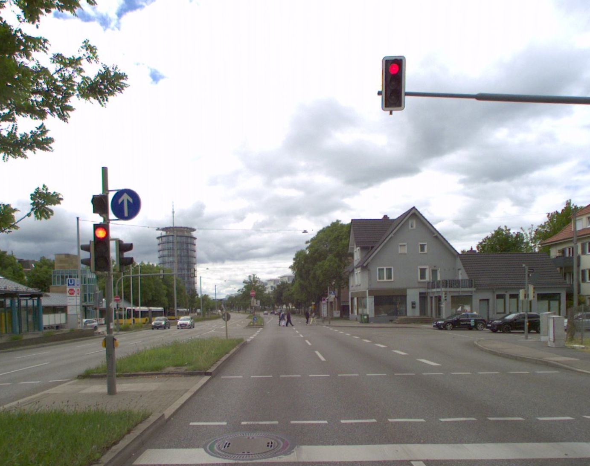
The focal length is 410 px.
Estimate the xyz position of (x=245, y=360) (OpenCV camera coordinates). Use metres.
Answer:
(-1.58, 3.98, 12.59)

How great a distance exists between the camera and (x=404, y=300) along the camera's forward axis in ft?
148

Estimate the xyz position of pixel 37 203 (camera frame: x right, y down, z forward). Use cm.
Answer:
(-238, -26, 383)

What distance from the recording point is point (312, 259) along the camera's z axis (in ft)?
205

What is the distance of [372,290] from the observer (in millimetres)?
43590

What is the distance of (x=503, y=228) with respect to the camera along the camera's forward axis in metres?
52.1

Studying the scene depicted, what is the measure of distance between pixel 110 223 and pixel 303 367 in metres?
6.16

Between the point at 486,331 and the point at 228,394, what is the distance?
29.8 metres

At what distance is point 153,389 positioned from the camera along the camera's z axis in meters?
7.63

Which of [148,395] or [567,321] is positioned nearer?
[148,395]

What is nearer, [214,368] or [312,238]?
[214,368]

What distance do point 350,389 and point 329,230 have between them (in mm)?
56269

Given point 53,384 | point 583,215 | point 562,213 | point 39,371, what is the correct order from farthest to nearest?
point 562,213 → point 583,215 → point 39,371 → point 53,384

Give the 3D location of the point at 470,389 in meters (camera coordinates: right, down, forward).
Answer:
(3.42, 3.01, 7.83)

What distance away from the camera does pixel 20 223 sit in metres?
3.65

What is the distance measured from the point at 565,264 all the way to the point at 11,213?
5252 centimetres

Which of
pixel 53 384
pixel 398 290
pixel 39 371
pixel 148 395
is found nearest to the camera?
pixel 148 395

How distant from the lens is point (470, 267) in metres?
42.3

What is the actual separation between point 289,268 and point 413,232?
2402 cm

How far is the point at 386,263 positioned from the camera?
1741 inches

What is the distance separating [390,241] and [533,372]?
35.2 m

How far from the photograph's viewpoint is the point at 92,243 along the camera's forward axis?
7.64 m

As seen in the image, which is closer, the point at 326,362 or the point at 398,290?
the point at 326,362
